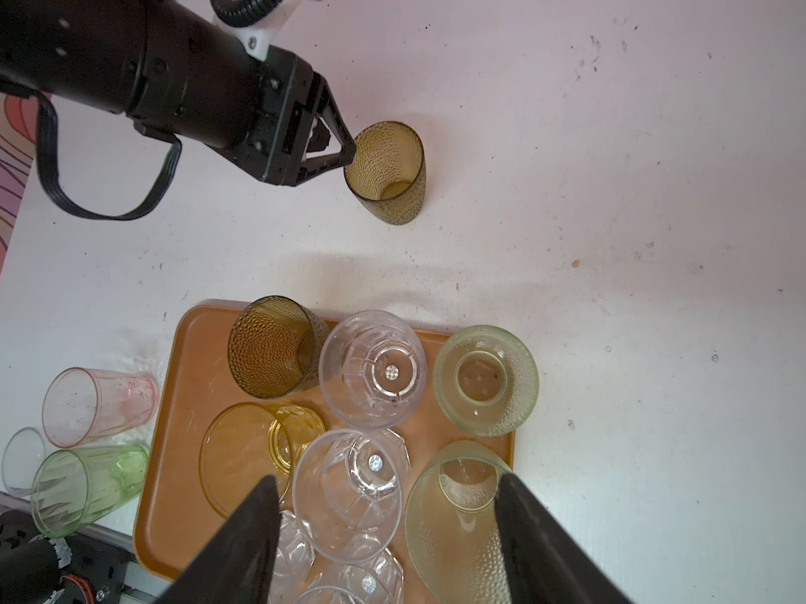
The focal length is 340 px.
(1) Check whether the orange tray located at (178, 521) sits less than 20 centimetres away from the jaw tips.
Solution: No.
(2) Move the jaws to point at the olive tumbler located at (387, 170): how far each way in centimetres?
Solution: Right: 0.9 centimetres, up: 4.3 centimetres.
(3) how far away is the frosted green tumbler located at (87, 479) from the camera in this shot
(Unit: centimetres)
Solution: 32.3 centimetres.
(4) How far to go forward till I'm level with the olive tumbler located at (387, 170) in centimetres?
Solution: 31.0 centimetres.
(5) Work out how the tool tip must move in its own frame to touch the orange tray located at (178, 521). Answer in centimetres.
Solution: Left: 21.9 centimetres, down: 27.9 centimetres, forward: 16.9 centimetres.
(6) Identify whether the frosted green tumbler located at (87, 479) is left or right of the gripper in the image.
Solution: Left.
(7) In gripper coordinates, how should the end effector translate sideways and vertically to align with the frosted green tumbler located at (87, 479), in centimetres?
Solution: Left: 27.8 centimetres, down: 20.0 centimetres.
